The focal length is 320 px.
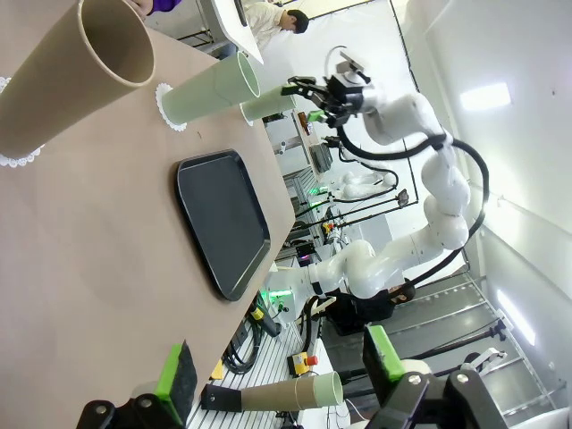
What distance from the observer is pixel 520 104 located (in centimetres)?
210.7

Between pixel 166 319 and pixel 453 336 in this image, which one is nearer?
pixel 166 319

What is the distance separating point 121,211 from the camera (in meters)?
0.354

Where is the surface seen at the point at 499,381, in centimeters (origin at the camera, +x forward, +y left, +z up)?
(239.6, -214.6, -157.6)

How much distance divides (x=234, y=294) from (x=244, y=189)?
325 mm

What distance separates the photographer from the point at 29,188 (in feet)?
0.753

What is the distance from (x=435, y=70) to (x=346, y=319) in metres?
3.104

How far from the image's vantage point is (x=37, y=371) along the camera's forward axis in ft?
0.610

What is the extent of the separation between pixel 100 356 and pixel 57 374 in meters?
0.056

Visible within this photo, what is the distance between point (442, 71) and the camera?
326.0 cm

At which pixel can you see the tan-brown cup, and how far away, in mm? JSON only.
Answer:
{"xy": [80, 77], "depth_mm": 161}

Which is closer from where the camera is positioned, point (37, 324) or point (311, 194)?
point (37, 324)

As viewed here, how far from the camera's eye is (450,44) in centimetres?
286.4

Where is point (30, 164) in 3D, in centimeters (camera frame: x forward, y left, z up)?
(23.6, 23.4, 5.2)

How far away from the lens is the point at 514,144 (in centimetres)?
239.7

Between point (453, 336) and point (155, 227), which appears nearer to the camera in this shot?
point (155, 227)

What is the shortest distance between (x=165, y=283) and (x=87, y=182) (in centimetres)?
16.5

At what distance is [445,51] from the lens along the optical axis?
9.874 ft
